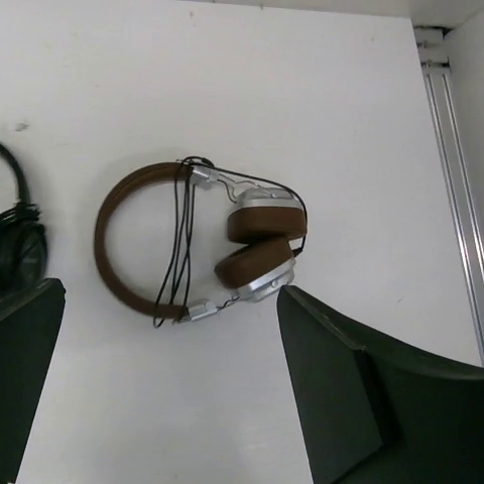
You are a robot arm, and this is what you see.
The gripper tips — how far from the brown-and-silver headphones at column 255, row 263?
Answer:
It measures 21.5 cm.
